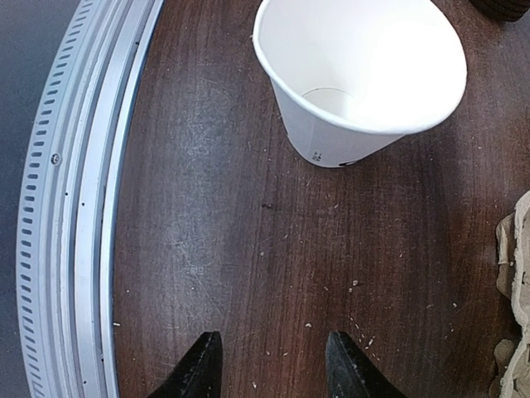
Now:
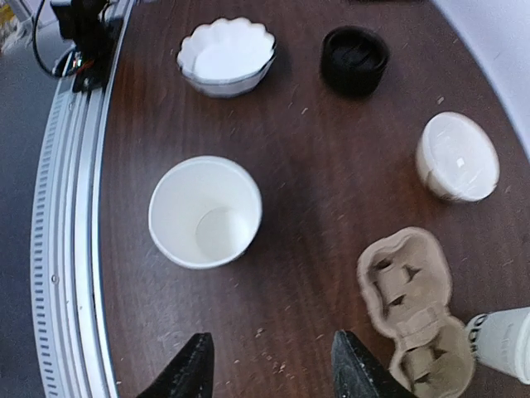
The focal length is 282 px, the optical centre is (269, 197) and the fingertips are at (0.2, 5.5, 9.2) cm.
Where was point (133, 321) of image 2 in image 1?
[158, 235]
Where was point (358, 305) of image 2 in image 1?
[482, 272]
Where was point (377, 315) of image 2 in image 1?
[519, 290]
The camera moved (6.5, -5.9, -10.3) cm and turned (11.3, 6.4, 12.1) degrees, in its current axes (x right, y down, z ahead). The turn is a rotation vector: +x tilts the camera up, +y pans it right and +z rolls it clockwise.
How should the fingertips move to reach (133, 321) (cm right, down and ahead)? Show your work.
Match in image 1: (158, 235)
Lens distortion: too large to triangulate
Depth ≈ 27.9 cm
Right of the camera ≈ -15.7 cm
Down from the camera ≈ 14.4 cm
From the fingertips = (right, down, depth) − fingertips = (-15.7, 14.4, 27.9) − (0.2, 5.5, 9.2) = (-15.9, 8.9, 18.7) cm
Would the fingertips close on that exact spot? no
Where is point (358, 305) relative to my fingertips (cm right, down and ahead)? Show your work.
Match in image 1: (482, 272)
Lens distortion: too large to triangulate
Depth ≈ 28.9 cm
Right of the camera ≈ 10.1 cm
Down from the camera ≈ 12.2 cm
From the fingertips = (right, down, depth) − fingertips = (10.1, 12.2, 28.9) − (0.2, 5.5, 9.2) = (9.9, 6.7, 19.7) cm
Would the fingertips close on that exact spot? no
